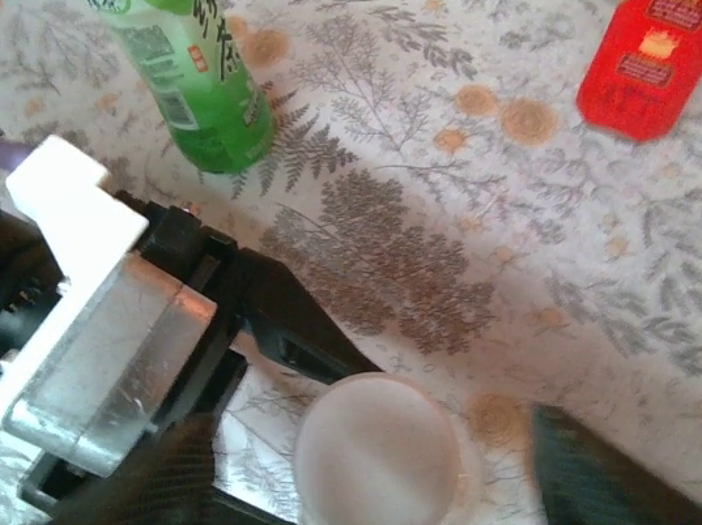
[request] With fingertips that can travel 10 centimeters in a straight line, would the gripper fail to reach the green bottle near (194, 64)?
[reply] yes
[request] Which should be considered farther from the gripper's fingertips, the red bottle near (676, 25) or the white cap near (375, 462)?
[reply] red bottle
